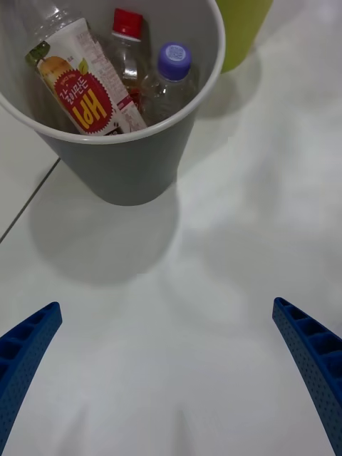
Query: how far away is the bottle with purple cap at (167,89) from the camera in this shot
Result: Roughly 274 millimetres from the viewpoint.
